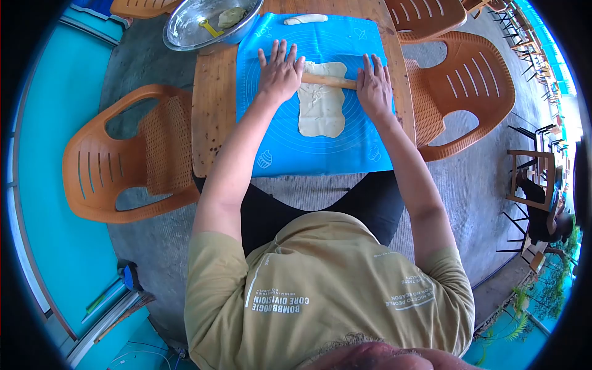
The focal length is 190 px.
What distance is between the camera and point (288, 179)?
1061mm

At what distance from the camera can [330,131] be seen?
0.425m

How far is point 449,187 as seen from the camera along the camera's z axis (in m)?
1.093

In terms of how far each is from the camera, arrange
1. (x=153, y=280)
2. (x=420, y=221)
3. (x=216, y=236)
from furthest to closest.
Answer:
1. (x=153, y=280)
2. (x=420, y=221)
3. (x=216, y=236)

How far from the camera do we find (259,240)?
0.574 metres

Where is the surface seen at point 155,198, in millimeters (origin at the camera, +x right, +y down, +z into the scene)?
(-999, 97, 1024)

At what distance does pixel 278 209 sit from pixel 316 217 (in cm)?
18.6

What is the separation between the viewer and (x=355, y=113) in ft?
1.386

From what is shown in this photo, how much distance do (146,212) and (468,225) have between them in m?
2.209

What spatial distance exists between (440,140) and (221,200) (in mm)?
1408

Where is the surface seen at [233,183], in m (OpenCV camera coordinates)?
(-0.118, -0.002, 0.321)

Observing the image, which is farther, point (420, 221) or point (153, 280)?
point (153, 280)

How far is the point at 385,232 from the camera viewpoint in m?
0.476

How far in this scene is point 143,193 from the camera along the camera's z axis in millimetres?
1024

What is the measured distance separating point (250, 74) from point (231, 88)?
0.058 meters

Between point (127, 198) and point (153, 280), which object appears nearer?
point (127, 198)

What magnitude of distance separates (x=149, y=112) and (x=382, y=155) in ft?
3.337

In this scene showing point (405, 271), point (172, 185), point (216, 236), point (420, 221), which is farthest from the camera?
point (172, 185)

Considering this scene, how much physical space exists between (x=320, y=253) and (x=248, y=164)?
0.210 meters

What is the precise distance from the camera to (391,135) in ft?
1.172

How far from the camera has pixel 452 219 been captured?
3.725 ft

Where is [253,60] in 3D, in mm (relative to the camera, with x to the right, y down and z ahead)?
(-115, -308, 388)
